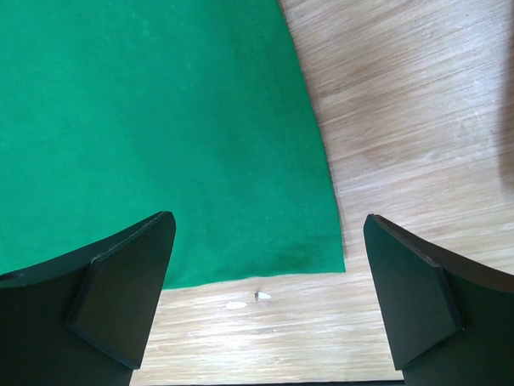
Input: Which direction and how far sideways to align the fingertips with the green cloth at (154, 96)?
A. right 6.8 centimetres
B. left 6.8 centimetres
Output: B
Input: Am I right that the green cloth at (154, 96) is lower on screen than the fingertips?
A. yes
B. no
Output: B
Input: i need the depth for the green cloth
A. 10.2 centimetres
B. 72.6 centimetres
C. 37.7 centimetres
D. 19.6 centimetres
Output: D
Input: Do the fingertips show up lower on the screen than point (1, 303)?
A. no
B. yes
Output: A
